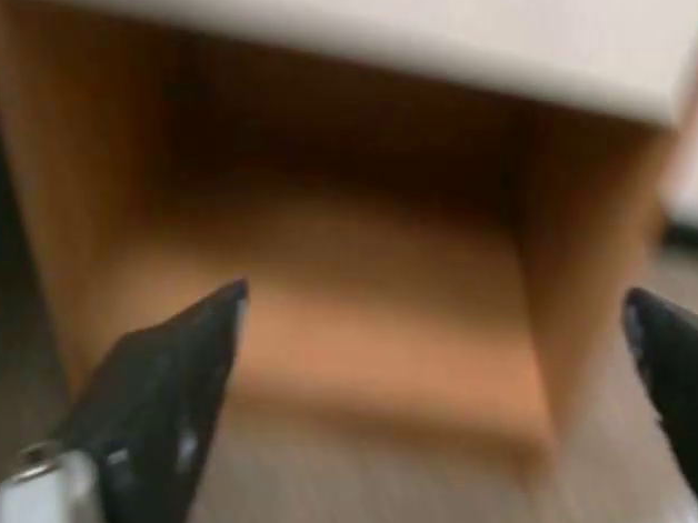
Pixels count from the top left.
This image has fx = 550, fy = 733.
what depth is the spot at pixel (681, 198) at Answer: 26.3 inches
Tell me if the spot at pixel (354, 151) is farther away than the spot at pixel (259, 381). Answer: yes
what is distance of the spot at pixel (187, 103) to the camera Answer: 24.7 inches
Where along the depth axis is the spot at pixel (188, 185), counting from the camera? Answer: 22.8 inches
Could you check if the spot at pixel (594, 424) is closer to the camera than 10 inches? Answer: no
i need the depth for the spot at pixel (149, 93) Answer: 20.6 inches
